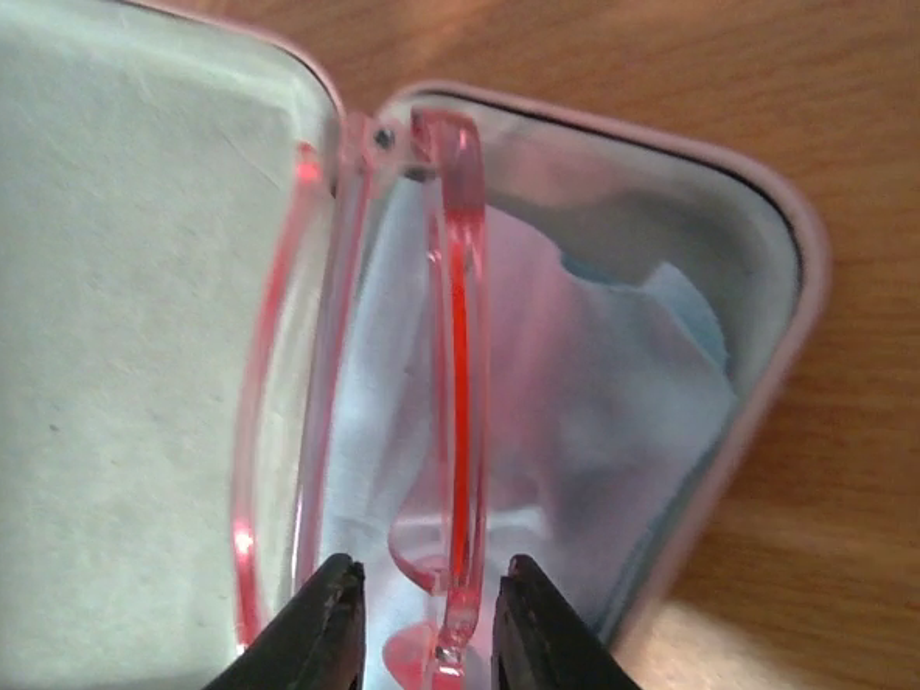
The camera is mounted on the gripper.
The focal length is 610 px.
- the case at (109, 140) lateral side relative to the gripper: left
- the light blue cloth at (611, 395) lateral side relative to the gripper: right
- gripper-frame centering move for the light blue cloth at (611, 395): 2.6 centimeters to the right and 2.9 centimeters up
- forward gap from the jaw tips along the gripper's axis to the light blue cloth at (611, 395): 0.7 centimeters
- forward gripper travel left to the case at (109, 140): 5.1 centimeters
